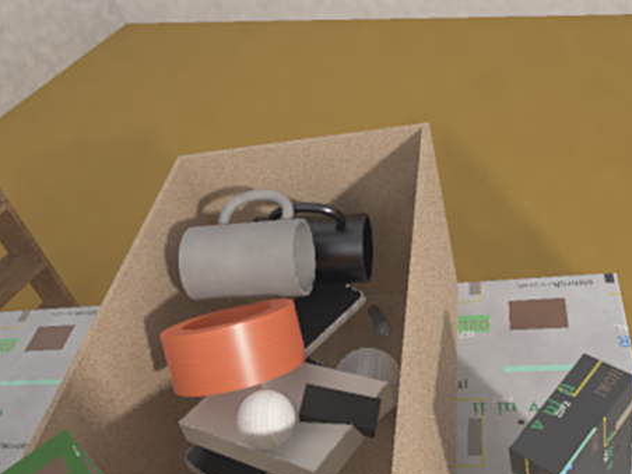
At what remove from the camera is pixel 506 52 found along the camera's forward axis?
2.712m

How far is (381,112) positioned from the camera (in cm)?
261.3

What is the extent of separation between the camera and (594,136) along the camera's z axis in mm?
2179

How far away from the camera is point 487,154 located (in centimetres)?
224.9

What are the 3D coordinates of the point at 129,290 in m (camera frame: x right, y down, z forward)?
(-0.162, 0.046, 0.609)

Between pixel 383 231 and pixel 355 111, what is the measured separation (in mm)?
1977

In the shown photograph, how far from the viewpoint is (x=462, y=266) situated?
6.224ft

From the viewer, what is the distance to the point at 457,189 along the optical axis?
84.74 inches

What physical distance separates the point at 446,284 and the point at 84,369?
1.125ft

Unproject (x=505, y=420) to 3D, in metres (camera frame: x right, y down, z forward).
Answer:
(0.176, 0.170, 0.652)

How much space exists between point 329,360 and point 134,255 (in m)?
0.250

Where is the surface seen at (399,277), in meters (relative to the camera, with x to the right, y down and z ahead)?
(0.093, 0.046, 0.790)

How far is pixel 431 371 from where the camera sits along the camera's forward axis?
53.5cm

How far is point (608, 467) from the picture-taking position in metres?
0.476

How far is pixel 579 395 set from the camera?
45.2cm
